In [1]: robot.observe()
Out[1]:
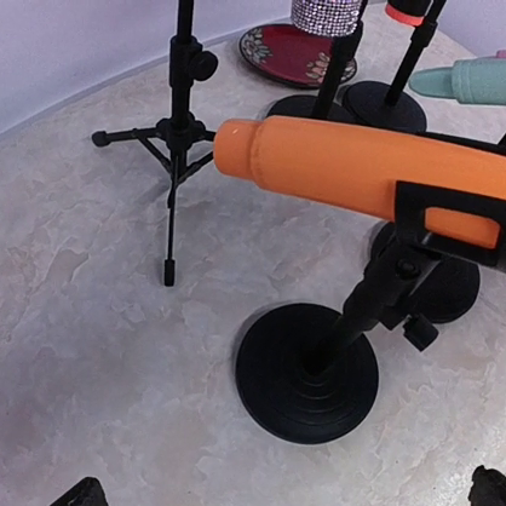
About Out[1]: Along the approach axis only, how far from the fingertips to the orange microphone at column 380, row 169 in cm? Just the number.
7.7

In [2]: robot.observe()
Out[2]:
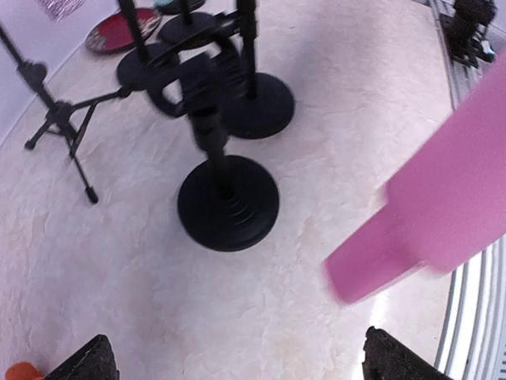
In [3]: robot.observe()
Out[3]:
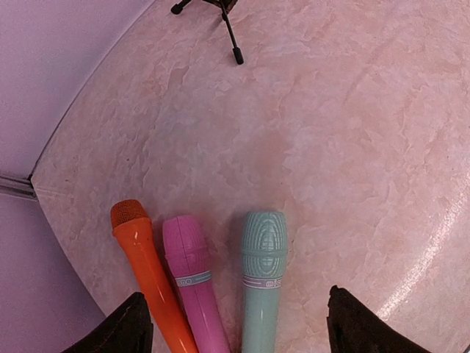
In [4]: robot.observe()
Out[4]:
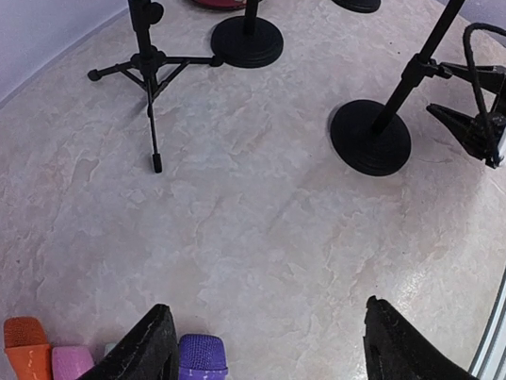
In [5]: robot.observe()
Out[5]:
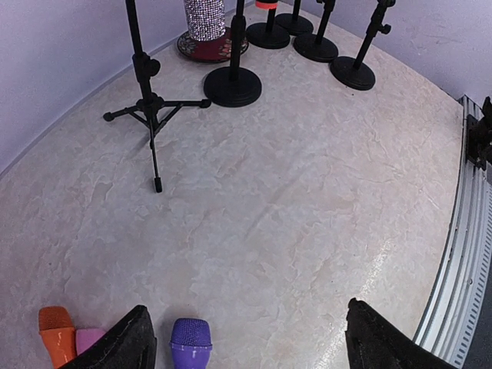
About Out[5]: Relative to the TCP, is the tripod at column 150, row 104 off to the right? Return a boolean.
False

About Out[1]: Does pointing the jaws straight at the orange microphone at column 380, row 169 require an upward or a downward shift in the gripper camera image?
up

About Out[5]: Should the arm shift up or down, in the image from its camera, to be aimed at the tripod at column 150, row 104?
up

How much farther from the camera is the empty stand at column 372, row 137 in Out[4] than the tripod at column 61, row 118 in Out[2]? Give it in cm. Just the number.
8.4

